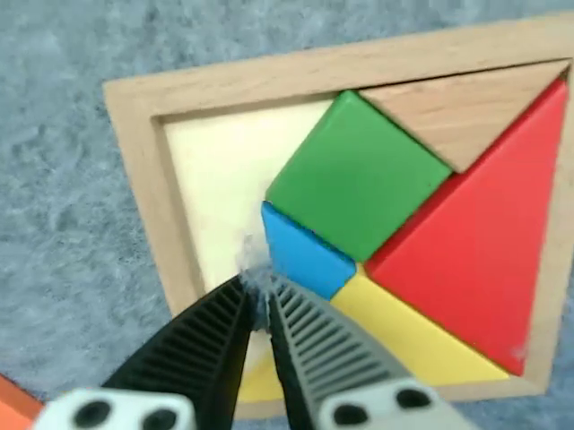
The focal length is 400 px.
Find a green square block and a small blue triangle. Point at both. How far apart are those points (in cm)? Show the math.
Green square block: at (359, 175), depth ≈ 10.4 cm
Small blue triangle: at (301, 254), depth ≈ 11.3 cm
Difference in the image plane ≈ 2.6 cm
Depth difference = 11.3 − 10.4 = 0.9 cm
Straight-line distance = √(difference in the image plane² + depth difference²) = √(2.6² + 0.9²) = 2.8 cm
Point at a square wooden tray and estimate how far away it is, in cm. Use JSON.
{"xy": [135, 160], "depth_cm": 10.6}
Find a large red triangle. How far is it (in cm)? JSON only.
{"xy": [475, 243], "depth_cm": 11.2}
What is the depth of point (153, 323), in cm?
13.9
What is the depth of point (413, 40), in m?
0.092
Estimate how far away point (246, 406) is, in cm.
14.4
